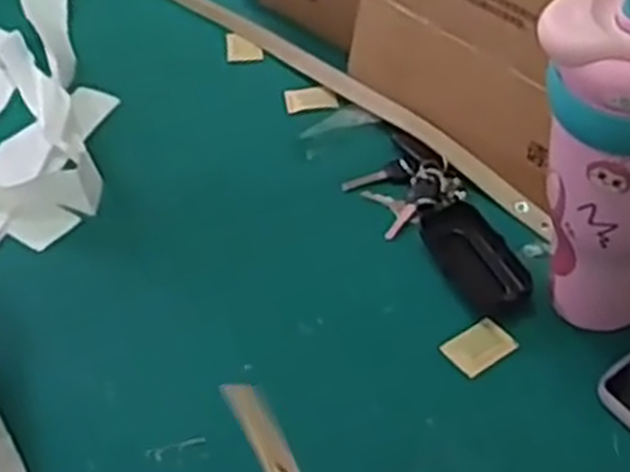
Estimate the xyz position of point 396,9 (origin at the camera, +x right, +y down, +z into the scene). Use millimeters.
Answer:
(76, -205, 847)

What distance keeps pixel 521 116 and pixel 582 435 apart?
285 mm

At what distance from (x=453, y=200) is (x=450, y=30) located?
0.147 meters

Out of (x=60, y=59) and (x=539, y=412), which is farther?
(x=60, y=59)

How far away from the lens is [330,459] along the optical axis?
2.113 feet

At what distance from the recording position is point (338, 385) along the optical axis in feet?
2.236

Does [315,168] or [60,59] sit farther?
[60,59]

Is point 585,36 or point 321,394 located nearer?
point 585,36

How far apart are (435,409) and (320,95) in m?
0.391

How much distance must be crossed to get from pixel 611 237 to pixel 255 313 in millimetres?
289

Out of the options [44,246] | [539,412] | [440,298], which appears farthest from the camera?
[44,246]

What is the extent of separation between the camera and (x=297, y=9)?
99.6 cm

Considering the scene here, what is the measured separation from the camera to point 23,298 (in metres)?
0.768

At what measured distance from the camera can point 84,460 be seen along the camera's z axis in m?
0.660

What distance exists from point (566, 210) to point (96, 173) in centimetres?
42.1

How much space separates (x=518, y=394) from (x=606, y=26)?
0.275m

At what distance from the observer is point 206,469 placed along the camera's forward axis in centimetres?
64.6

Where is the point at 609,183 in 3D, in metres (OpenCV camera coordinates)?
(0.185, -0.033, 0.566)

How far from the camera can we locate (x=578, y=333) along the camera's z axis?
0.701 m

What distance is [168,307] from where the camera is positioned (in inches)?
29.78

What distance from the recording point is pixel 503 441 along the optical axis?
628mm

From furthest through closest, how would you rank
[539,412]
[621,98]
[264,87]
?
[264,87]
[539,412]
[621,98]

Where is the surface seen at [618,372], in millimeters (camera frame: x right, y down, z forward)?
(220, 99, 649)
